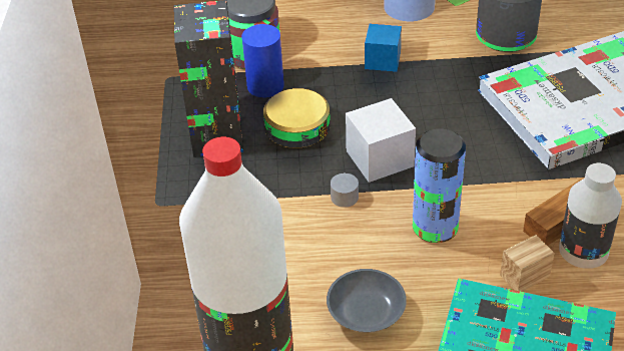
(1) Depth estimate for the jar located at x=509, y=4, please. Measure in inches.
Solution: approx. 51.5 in
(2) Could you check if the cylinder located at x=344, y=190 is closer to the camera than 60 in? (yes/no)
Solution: yes
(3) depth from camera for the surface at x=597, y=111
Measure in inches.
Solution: approx. 48.7 in
